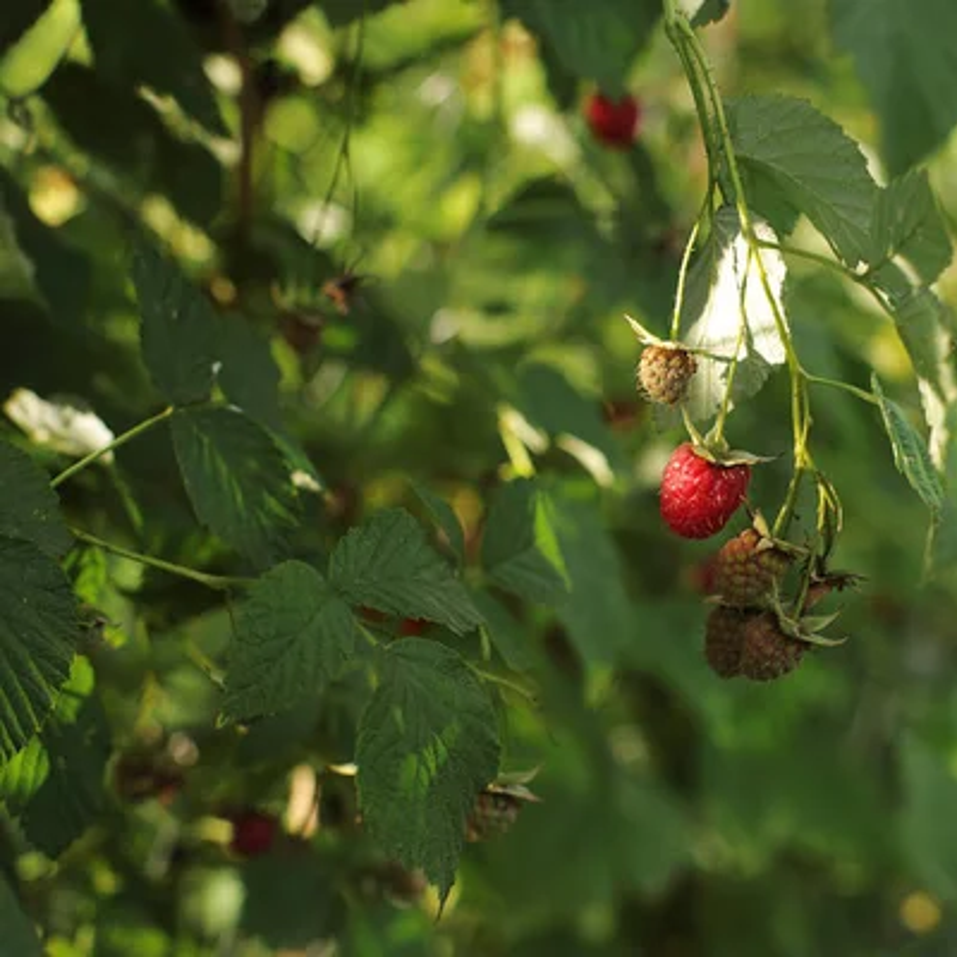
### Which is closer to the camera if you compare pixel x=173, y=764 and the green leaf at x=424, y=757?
The green leaf at x=424, y=757 is closest.

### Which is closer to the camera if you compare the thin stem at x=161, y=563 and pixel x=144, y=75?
The thin stem at x=161, y=563 is closest.

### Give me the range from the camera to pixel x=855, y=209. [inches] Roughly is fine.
Pixel x=855, y=209 sits about 19 inches away.

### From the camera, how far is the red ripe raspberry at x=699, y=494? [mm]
The camera is 484 millimetres from the red ripe raspberry at x=699, y=494.

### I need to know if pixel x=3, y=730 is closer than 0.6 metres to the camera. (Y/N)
Y

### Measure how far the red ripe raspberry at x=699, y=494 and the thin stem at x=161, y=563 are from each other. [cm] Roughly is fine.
I get 12 centimetres.

